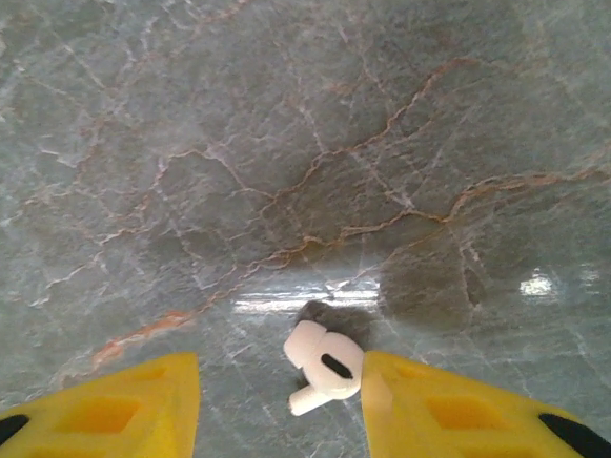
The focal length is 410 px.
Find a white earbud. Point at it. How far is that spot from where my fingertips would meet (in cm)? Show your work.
Where the fingertips would meet: at (280, 370), depth ≈ 9.3 cm
White earbud: at (329, 358), depth ≈ 10.3 cm
Forward = object depth - fingertip depth = 10.3 - 9.3 = 1.0 cm
Right of the fingertips ≈ 1.2 cm
Down from the fingertips ≈ 0.1 cm
Distance = √(forward² + right² + down²) = √(1.0² + 1.2² + 0.1²) = 1.6 cm
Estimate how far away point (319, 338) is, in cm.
10.6
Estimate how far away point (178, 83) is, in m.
0.101
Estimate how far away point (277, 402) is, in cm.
12.8
